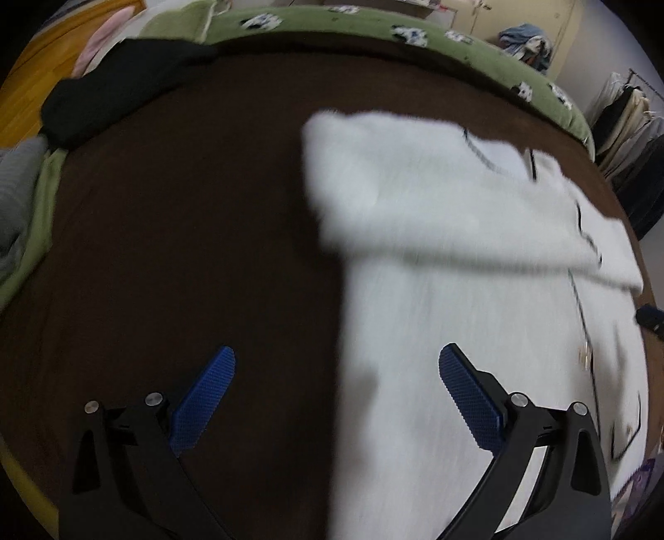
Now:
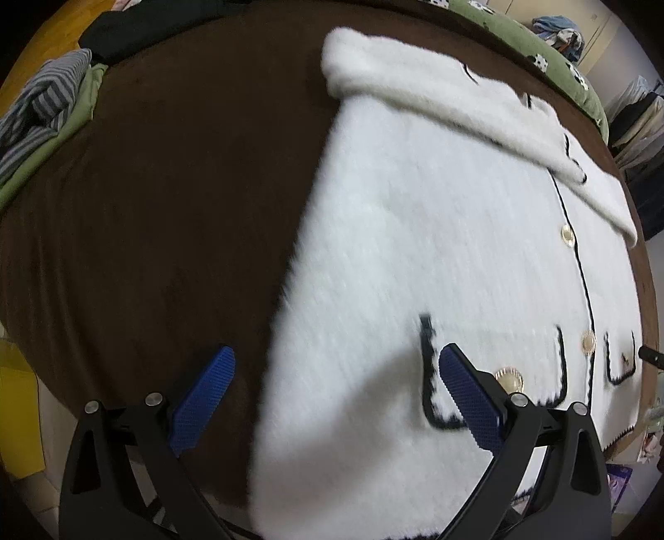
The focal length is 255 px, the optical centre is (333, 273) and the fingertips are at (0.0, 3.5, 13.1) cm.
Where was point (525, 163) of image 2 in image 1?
[547, 280]
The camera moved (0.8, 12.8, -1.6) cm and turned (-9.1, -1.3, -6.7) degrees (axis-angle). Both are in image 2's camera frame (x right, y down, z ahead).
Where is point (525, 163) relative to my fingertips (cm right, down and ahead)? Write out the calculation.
Same point in image 1: (547, 280)
Lens distortion: too large to triangulate
Depth ≈ 19.7 cm
Right of the camera ≈ 20.7 cm
Down from the camera ≈ -11.8 cm
Offset = (right, down, depth) − fingertips = (20.7, -11.8, 19.7) − (0.0, 3.5, 13.1) = (20.7, -15.3, 6.6) cm
Between the fingers? no
